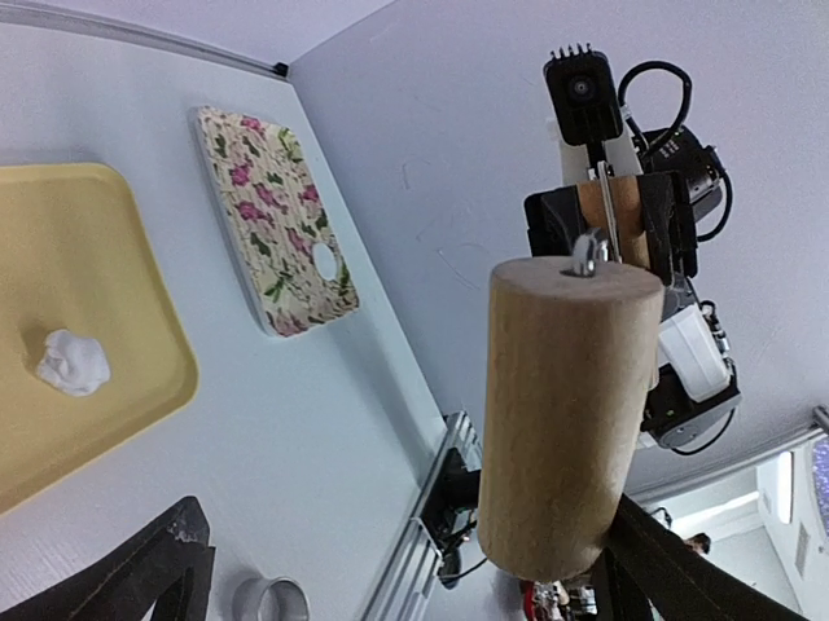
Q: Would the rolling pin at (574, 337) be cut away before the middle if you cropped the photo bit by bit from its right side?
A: Yes
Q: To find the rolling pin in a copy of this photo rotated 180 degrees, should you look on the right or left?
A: Left
